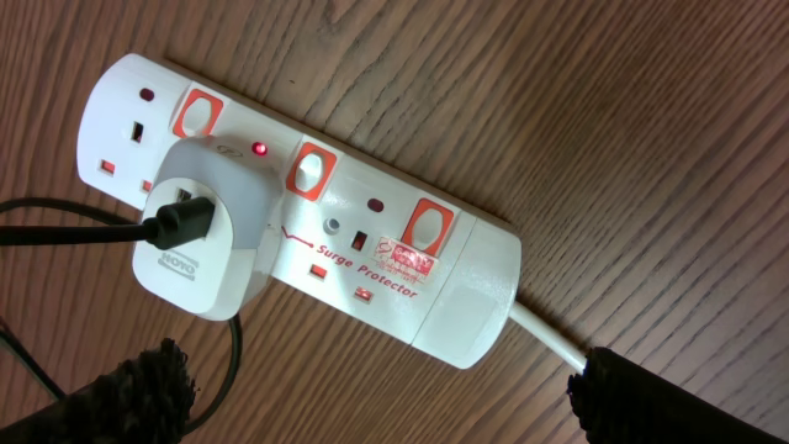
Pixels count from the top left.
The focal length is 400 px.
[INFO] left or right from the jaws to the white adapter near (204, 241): left
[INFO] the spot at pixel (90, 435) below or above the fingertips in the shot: below
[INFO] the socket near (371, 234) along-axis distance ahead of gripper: 7.9cm
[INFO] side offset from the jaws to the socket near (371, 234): left: 0.9cm
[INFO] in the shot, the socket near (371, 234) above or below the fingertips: above
